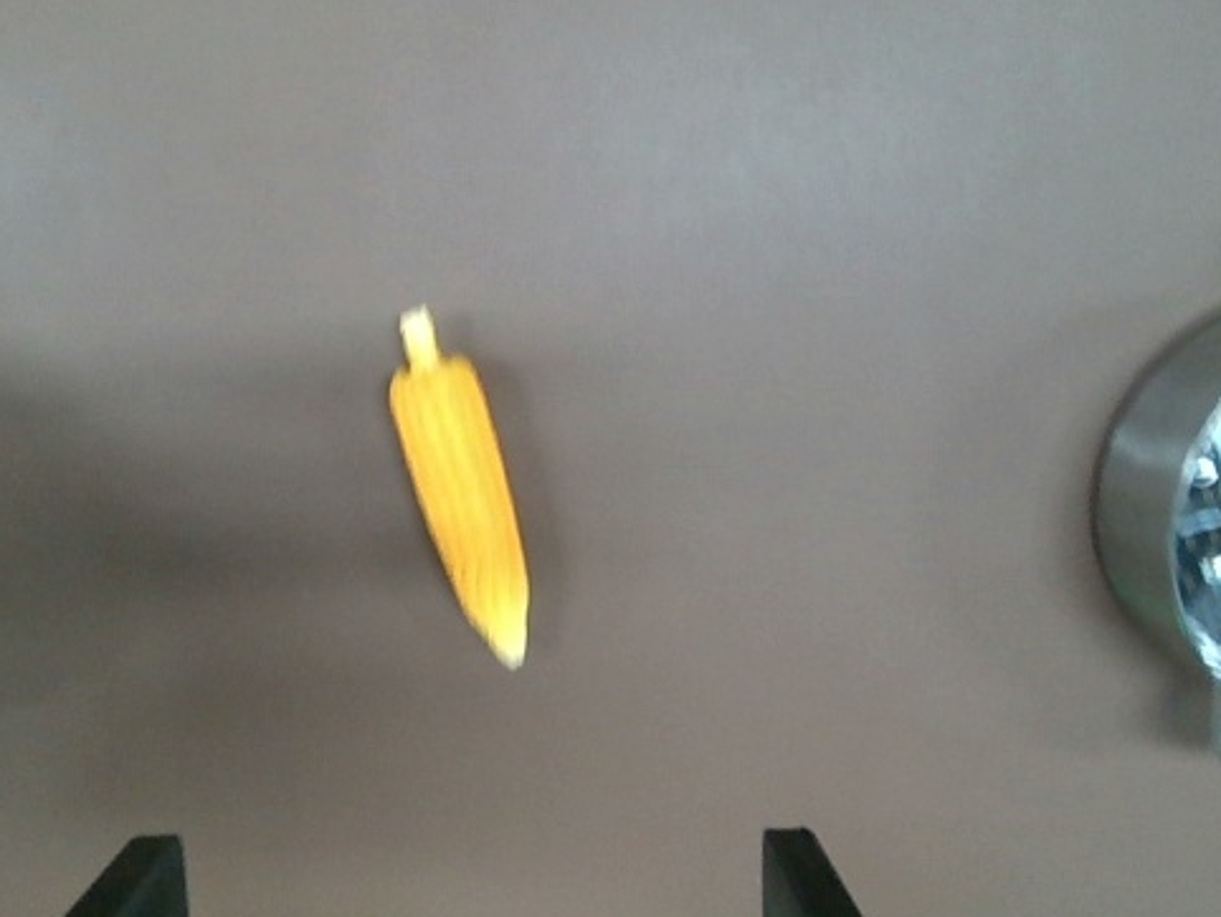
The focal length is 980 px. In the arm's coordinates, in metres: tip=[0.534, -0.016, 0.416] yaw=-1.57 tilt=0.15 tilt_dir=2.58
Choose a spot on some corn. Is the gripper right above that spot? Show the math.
Corn: pixel (439, 401)
Going straight down, the gripper lands at: (574, 417)
Gap right in the image ≈ -0.071 m
Gap up in the image ≈ 0.015 m
Image right, in the arm's axes = (cos(yaw), sin(yaw)) = (cos(-1.57), sin(-1.57)) = (0.001, -1.000)
Image up, in the arm's axes = (-sin(yaw), cos(yaw)) = (1.000, 0.001)
Move = gap right × image right + gap up × image up = -0.071 × (0.001, -1.000) + 0.015 × (1.000, 0.001) = (0.015, 0.071) m
Target = tip + move = (0.534, -0.016) + (0.015, 0.071) = (0.549, 0.055) m
Distance to move = √(0.015² + 0.071²) = 0.073 m
Lined up (within 0.02 m)? 0.073 ≥ 0.02, so no
